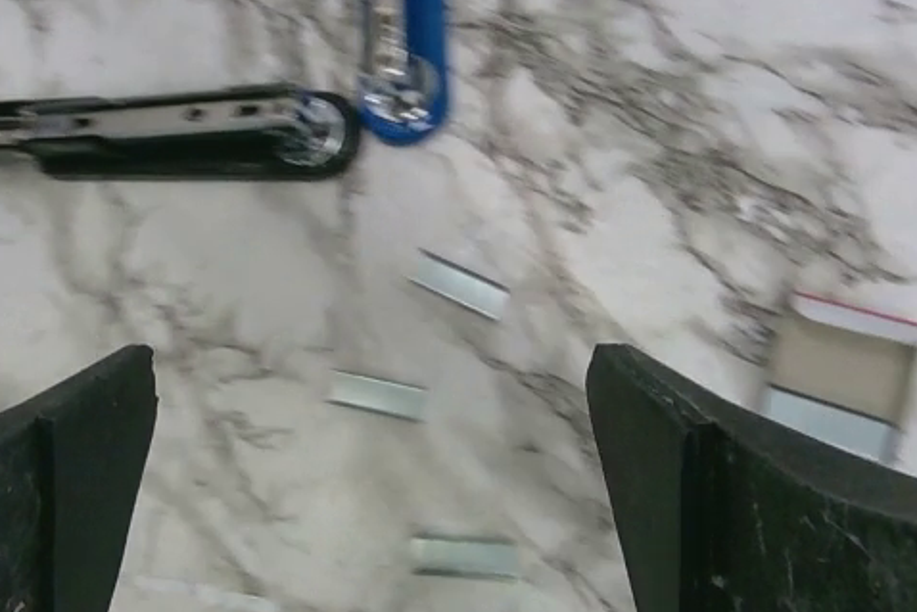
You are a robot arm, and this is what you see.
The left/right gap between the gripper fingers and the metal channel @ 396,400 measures 0.4 centimetres to the right.
